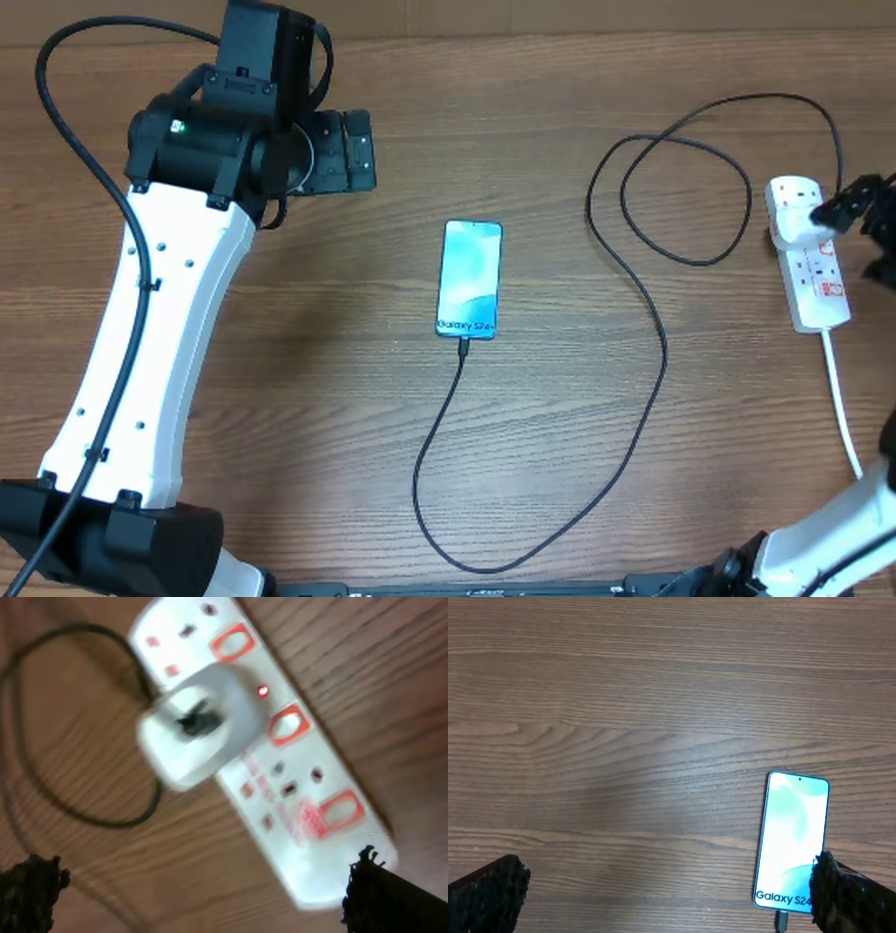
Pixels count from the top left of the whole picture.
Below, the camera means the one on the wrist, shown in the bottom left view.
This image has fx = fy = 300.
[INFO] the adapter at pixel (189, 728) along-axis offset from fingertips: 0.07 meters
